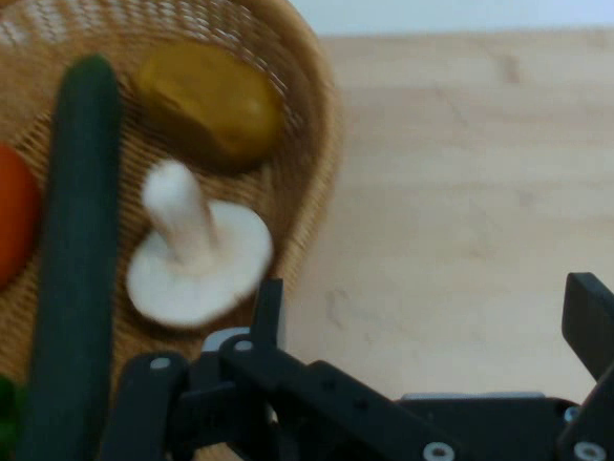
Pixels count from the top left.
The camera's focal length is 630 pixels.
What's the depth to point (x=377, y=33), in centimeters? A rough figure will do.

45 cm

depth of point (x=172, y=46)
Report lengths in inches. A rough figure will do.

14 in

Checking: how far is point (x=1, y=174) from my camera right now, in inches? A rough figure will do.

13 in

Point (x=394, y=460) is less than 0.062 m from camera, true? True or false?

false

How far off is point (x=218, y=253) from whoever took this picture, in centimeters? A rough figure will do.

32 cm

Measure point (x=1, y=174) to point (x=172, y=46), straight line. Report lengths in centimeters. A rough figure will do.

11 cm

